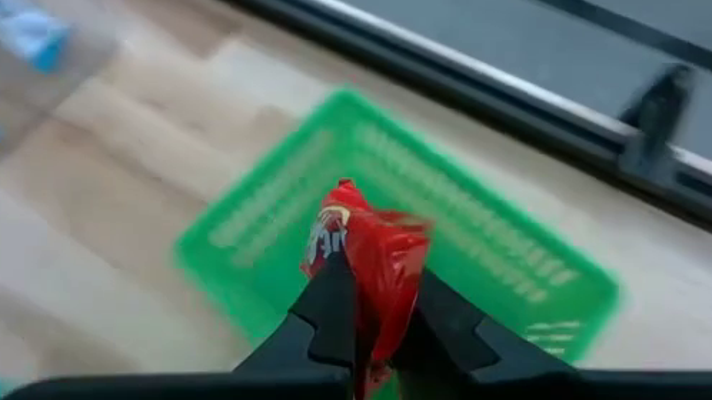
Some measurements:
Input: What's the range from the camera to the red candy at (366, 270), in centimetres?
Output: 8.9 centimetres
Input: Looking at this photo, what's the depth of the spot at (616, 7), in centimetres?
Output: 128.9 centimetres
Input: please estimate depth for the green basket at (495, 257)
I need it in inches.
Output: 8.8 inches
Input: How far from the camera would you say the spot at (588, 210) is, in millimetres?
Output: 252 millimetres
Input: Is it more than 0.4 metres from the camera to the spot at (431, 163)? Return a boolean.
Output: false
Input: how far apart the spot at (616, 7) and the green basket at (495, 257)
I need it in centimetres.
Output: 136.5 centimetres
